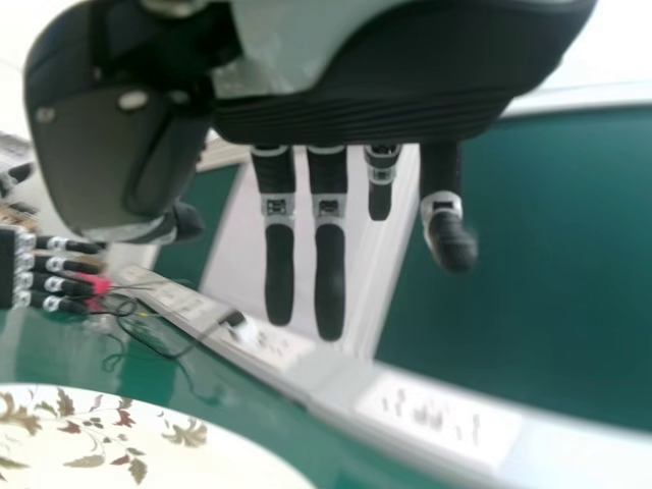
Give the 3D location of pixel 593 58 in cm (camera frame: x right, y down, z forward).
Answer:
(41.5, -31.5, 52.3)

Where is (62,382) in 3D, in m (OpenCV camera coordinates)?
(-0.314, 0.152, 0.339)

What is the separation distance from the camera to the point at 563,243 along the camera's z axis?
0.474 meters

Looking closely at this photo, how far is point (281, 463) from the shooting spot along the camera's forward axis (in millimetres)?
305

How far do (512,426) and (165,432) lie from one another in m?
0.376

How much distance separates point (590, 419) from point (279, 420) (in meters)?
0.388

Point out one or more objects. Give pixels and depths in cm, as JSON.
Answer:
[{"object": "plate", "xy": [133, 448], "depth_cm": 26.5}]

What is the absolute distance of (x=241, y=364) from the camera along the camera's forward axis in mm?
681

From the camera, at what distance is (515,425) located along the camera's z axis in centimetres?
39.5

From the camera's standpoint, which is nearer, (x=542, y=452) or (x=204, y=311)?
(x=542, y=452)

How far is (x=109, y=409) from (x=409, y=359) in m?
0.421

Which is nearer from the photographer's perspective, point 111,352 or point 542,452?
point 542,452

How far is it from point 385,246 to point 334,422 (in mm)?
319

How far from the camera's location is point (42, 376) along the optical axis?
1.068ft

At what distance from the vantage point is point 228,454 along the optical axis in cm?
31.3

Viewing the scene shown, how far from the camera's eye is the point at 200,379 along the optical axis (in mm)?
548

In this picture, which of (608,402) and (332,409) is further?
(332,409)

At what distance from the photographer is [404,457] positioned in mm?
415
